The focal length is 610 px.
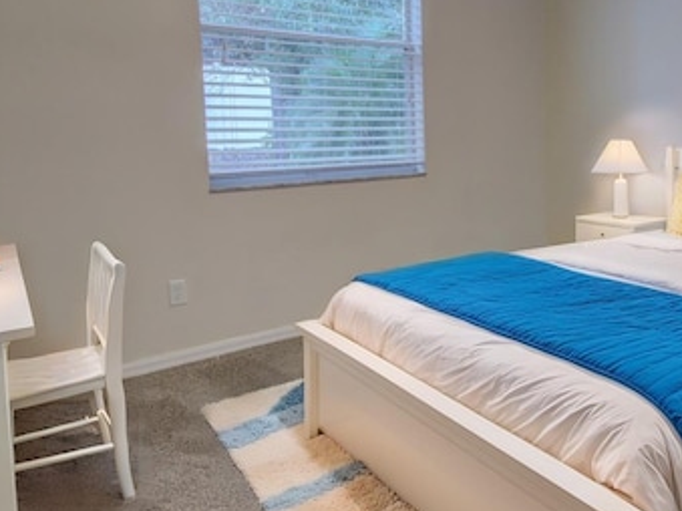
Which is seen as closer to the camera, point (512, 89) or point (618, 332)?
point (618, 332)

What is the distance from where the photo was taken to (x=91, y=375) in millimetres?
2083

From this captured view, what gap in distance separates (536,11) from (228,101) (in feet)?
7.59

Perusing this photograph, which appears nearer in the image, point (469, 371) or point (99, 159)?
point (469, 371)

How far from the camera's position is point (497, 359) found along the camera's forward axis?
1.63 meters

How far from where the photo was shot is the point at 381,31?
3.53m

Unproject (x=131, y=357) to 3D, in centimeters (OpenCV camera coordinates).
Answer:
(-95, 47, 323)

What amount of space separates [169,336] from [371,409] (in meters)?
1.54

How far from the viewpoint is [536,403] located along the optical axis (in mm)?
1455

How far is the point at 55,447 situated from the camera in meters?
2.56

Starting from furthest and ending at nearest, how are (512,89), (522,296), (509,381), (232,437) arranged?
(512,89) → (232,437) → (522,296) → (509,381)

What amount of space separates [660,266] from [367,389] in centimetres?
125

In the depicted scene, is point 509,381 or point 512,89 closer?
point 509,381

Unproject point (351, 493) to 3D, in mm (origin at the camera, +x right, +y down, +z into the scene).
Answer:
(51, 745, 2048)

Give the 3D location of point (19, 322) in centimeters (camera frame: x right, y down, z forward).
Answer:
(-76, 15, 170)

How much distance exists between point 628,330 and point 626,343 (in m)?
0.10

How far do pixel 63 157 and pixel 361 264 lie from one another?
1607mm

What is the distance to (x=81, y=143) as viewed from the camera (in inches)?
117

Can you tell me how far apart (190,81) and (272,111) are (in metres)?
0.43

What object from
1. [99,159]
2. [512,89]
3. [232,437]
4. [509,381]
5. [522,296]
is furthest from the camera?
[512,89]

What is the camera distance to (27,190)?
291cm

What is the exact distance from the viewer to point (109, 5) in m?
2.92

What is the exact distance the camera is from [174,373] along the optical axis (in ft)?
10.5
